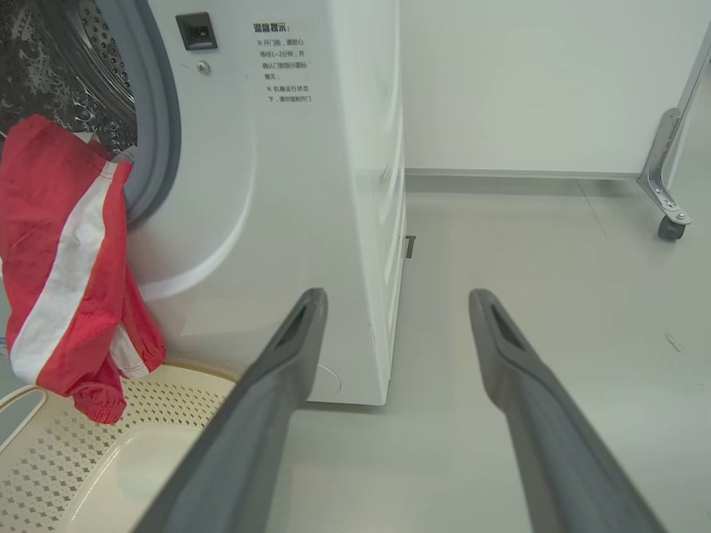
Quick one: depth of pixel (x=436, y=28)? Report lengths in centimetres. 72.6 cm
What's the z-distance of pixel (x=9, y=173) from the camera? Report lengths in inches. 13.2 in
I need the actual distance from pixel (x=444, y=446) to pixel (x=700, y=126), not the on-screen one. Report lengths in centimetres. 154.5 cm
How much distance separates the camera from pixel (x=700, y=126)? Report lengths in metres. 1.212 m
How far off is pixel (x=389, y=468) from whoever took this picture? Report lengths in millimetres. 440 mm
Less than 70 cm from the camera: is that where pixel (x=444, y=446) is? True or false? true
